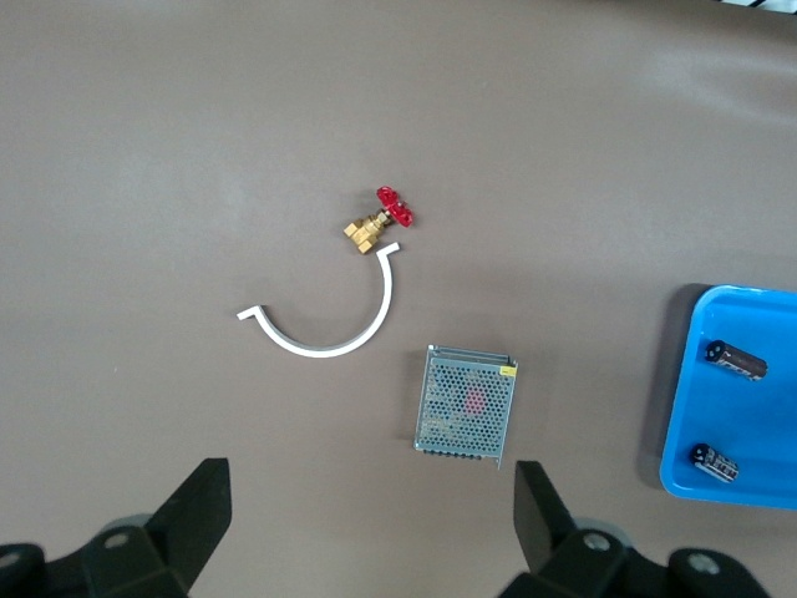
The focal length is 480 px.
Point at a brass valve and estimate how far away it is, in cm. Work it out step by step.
Pixel: (364, 231)
Opposite edges: (352, 239), (400, 202)
Apparent span = √((400 - 352)² + (239 - 202)²) = 61 px
Real span ≈ 6.8 cm
Depth = focal length × real span / apparent span = 480 × 6.8 / 61 = 53.5 cm
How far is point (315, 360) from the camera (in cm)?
57.7
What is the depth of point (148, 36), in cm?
52.2
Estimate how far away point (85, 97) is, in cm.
52.8
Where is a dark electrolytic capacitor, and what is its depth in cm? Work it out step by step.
Pixel: (720, 354)
Opposite edges: (708, 347), (764, 373)
Apparent span = √((764 - 708)² + (373 - 347)²) = 62 px
Real span ≈ 6.9 cm
Depth = focal length × real span / apparent span = 480 × 6.9 / 62 = 53.4 cm
